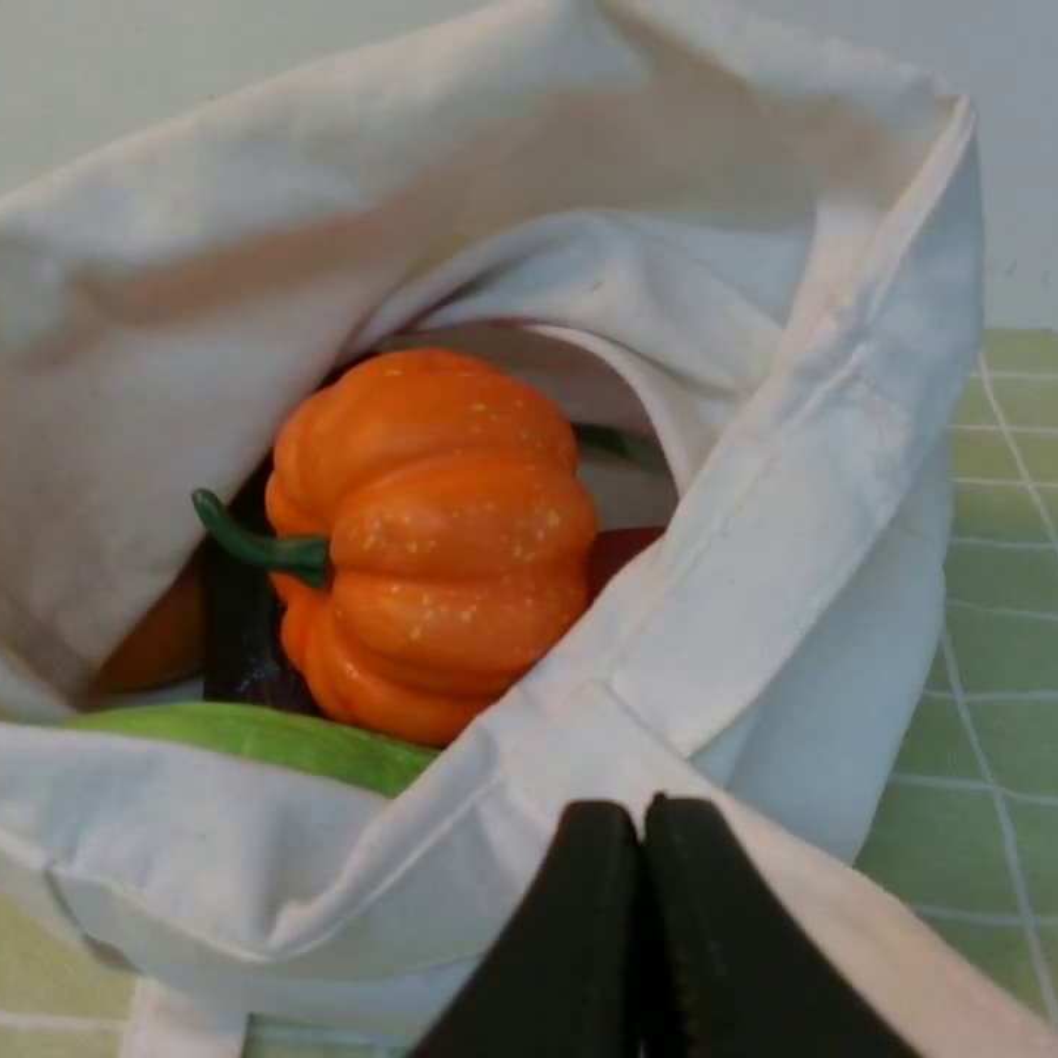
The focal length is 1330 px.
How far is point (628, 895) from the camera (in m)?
0.096
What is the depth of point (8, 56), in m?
0.508
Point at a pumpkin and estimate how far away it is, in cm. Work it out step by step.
Location: (429, 509)
Opposite edges: (285, 650), (562, 414)
Apparent size = sqrt((562 - 285)^2 + (650 - 414)^2) = 364 px
Actual size ≈ 7.9 cm
Depth = focal length * actual size / apparent size = 1330 * 7.9 / 364 = 28.9 cm
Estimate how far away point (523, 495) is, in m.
0.269
